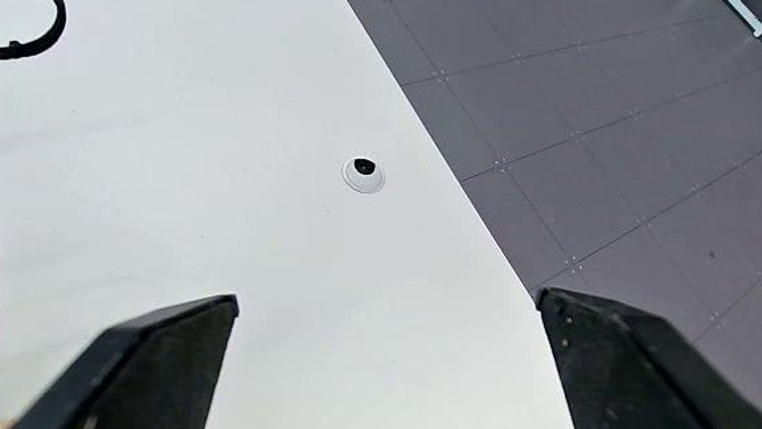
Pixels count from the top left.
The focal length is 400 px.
[request] Tell me how wide the round grommet is.
[reply] 5.4 cm.
